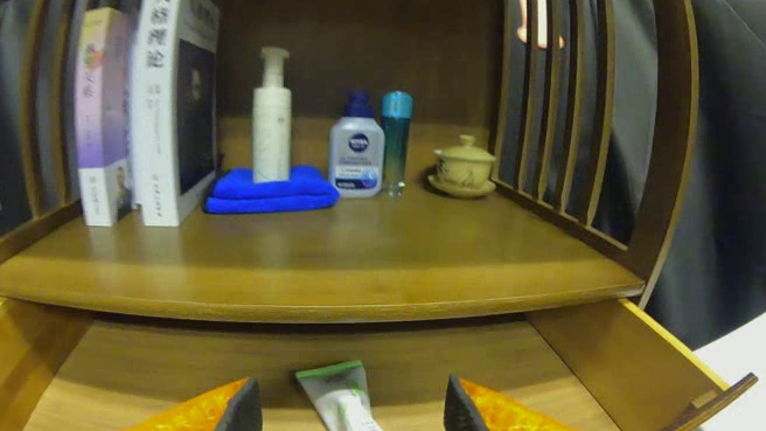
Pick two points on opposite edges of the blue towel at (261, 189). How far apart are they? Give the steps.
Actual span ≈ 12.6 cm
Edge pixels: (212, 192), (334, 187)
Span in the image = sqrt((334 - 212)^2 + (192 - 187)^2) = 122 px
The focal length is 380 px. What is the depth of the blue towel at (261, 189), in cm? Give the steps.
Distance from the camera = focal length * actual span / span in the image = 380 * 12.6 / 122 = 39.2 cm
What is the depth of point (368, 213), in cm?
39.5
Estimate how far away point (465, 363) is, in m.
0.325
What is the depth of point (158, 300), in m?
0.204
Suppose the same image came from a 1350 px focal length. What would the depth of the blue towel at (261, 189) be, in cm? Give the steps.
Distance from the camera = focal length * actual span / span in the image = 1350 * 12.6 / 122 = 139.4 cm
